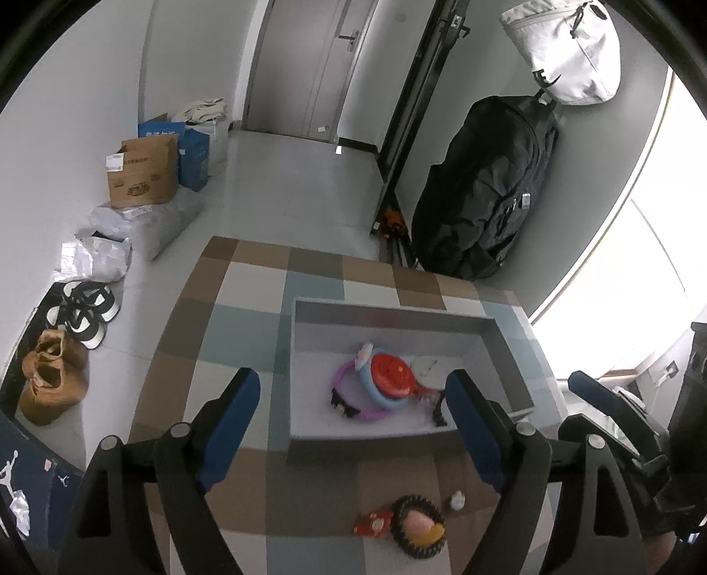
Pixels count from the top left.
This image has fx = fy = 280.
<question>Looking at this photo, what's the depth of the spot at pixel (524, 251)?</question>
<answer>48.9 cm</answer>
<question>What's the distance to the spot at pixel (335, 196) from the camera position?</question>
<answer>143.4 cm</answer>
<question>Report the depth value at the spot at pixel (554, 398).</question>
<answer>25.3 cm</answer>
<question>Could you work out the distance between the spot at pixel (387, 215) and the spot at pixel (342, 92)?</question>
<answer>148.2 cm</answer>
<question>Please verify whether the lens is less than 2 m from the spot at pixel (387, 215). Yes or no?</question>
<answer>yes</answer>
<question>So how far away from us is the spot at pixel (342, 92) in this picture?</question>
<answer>187.7 cm</answer>
